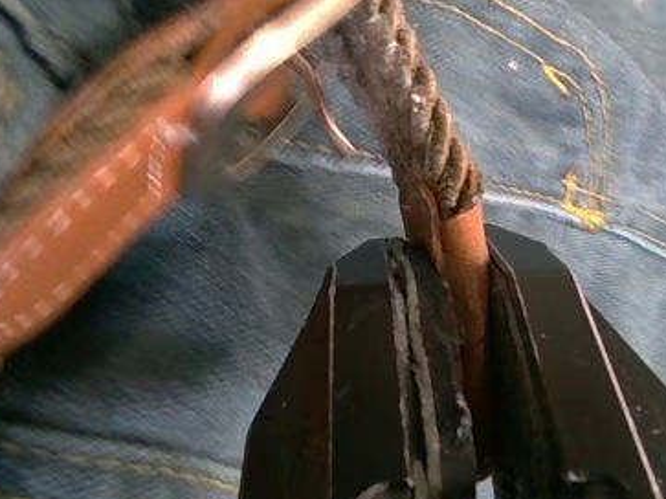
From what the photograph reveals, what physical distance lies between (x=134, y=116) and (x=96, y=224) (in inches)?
0.50

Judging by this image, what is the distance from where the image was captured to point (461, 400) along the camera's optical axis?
0.224 ft

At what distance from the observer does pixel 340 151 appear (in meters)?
0.13

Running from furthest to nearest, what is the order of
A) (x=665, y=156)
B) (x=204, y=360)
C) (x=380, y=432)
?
1. (x=665, y=156)
2. (x=204, y=360)
3. (x=380, y=432)

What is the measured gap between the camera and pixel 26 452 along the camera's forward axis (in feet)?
0.33

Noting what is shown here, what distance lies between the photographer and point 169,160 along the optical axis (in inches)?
3.09

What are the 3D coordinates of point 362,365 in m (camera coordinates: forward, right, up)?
(0.068, 0.003, -0.011)

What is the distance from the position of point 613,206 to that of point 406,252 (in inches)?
4.47

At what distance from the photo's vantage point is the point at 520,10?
6.34 inches

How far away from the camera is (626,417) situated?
63 mm

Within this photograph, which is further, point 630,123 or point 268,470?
point 630,123

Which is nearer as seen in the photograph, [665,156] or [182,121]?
[182,121]

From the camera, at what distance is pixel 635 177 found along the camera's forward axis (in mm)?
187

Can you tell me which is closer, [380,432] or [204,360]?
[380,432]

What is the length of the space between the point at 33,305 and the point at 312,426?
0.04 meters

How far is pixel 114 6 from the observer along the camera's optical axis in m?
0.10

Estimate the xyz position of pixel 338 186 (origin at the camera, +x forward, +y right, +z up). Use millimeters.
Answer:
(130, 1, 11)

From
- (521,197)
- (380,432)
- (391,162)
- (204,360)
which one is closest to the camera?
(380,432)

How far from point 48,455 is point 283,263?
0.04 meters

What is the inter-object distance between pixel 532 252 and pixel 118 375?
62mm

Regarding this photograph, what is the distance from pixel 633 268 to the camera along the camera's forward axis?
0.613ft

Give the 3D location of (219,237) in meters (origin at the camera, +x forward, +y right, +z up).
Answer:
(0.117, -0.018, 0.002)

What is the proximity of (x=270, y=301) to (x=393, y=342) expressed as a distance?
54 millimetres
